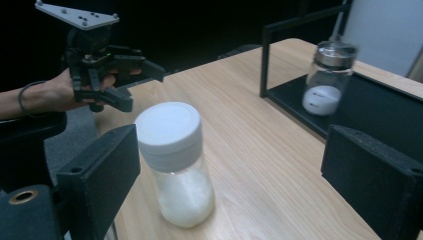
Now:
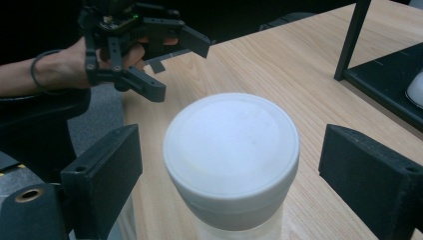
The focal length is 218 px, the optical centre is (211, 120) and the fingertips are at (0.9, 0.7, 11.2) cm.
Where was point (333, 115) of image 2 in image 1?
[257, 121]
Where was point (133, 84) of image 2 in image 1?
[108, 99]
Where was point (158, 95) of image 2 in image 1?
[127, 106]
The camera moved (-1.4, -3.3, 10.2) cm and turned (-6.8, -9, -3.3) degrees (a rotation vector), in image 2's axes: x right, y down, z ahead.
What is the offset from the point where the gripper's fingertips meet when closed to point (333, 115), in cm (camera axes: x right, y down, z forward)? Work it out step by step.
Match in image 1: (257, 121)
Lens distortion: small
Corrected for the turn = (257, 121) rotated by (6.8, 9, 3.3) degrees = (295, 98)
Parallax in x = 295 - 333 = -38 px
Pixels from centre = 295 - 211 = 84 px
Depth = (focal length * move right - pixels from centre * move ahead) / parallax = (218 * (-1.4) - 84 * 10.2) / (-38) = (-305.2 - 856.8) / (-38) = -1162 / (-38) = 30.6 cm
Right of the camera: about 17.4 cm
Down from the camera: about -0.6 cm
From the fingertips = (right, down, depth) - fingertips = (17.4, -0.6, 30.6) - (0.9, 0.7, 11.2) = (16.5, -1.3, 19.4) cm
Between the fingers? no
